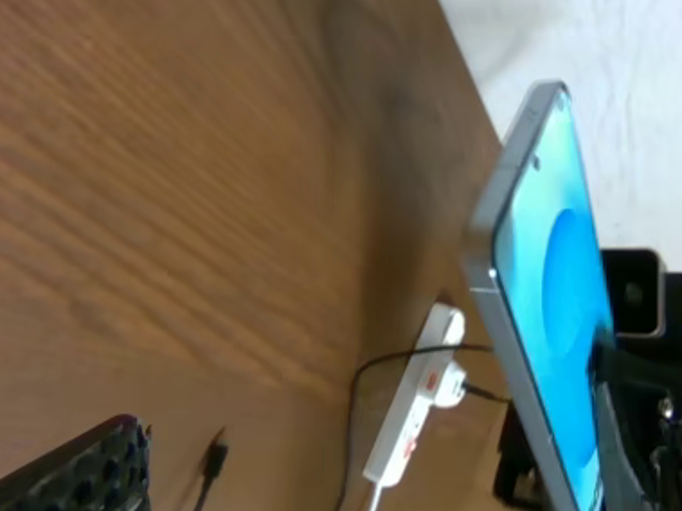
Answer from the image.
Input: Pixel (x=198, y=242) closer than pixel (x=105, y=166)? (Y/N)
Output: N
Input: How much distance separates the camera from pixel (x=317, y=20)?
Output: approx. 15.5in
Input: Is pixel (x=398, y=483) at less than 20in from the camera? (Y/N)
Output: N
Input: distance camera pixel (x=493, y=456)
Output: approx. 40.7in
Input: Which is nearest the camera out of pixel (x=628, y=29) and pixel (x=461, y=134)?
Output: pixel (x=628, y=29)
